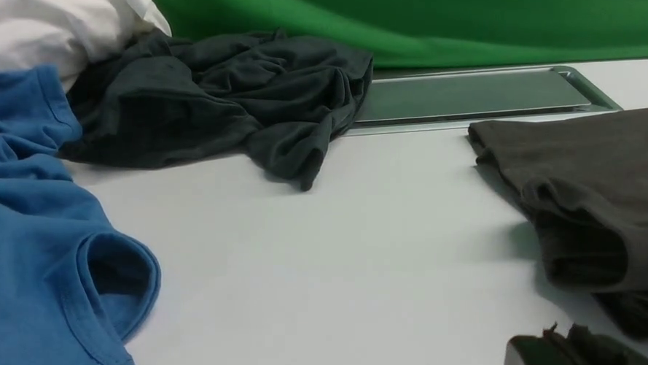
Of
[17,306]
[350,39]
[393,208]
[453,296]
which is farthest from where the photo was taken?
[350,39]

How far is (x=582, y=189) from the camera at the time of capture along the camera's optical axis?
1.192ft

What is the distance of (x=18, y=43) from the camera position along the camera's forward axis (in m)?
0.464

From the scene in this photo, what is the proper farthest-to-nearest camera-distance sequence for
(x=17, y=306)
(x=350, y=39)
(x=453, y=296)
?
1. (x=350, y=39)
2. (x=453, y=296)
3. (x=17, y=306)

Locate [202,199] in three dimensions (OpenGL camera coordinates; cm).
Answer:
(-8.3, -1.2, -44.8)

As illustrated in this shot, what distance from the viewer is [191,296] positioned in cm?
35.8

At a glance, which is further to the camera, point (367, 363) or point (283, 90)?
point (283, 90)

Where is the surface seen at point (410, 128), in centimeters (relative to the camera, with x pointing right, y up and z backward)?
(7.0, 4.4, -53.8)

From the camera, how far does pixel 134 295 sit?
34.8 centimetres

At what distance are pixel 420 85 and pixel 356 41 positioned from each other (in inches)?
2.81

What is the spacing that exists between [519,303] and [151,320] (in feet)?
0.639

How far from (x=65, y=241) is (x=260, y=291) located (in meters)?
0.105

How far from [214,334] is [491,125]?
0.289 m

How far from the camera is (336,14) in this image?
0.605 meters

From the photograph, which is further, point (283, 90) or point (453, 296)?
point (283, 90)

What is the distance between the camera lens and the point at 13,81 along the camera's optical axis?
1.510ft

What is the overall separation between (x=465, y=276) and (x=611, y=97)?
0.304 metres

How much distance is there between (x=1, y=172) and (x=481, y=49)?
1.420 feet

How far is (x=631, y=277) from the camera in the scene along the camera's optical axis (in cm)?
31.6

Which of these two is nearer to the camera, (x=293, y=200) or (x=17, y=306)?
(x=17, y=306)

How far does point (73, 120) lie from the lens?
0.469 m

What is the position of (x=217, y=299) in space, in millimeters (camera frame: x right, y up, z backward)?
(-58, -64, -355)

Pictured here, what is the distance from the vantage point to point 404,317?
340mm
